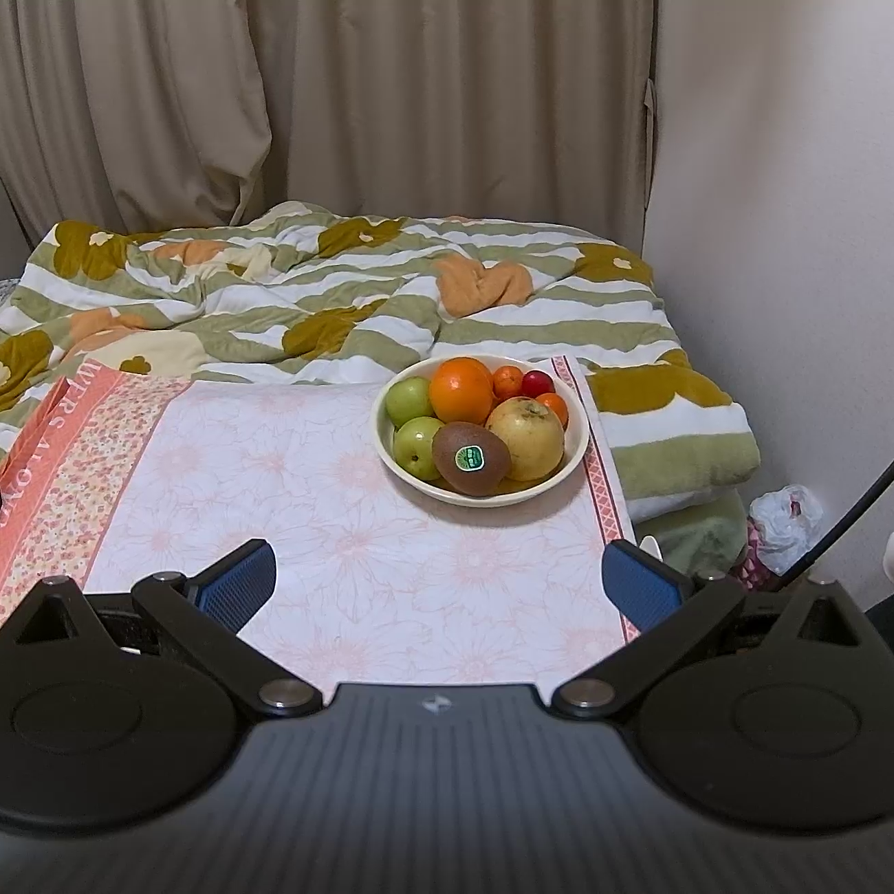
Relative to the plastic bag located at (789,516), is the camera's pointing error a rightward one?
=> No
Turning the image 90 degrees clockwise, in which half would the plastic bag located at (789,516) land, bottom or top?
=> Bottom
